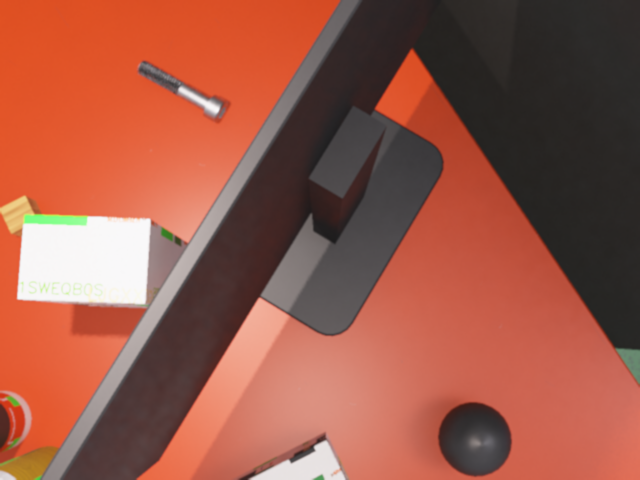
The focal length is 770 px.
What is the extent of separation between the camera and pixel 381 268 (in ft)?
2.456

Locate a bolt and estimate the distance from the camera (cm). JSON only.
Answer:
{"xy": [185, 91], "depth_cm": 75.9}

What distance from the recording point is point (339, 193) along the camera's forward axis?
1.586 feet

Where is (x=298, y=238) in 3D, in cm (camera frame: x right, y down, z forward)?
(-2.1, -0.1, 75.2)

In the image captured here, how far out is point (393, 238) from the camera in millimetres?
752

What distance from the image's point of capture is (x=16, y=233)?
0.743m

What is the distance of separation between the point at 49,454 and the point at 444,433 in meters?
0.361

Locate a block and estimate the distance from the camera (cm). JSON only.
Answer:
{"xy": [17, 213], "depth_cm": 73.8}

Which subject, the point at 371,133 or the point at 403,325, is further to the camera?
the point at 403,325

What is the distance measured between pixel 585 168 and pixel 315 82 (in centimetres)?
76.6

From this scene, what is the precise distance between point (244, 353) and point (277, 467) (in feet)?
0.393

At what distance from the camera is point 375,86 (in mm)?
562

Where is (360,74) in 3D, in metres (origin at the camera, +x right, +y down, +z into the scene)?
(0.024, -0.097, 0.452)

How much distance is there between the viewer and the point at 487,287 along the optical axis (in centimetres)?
75.6

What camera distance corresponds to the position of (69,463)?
1.001 ft

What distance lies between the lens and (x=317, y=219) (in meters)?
0.649

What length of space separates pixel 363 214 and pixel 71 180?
294mm

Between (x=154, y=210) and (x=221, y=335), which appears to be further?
(x=154, y=210)

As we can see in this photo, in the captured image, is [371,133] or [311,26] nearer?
[371,133]
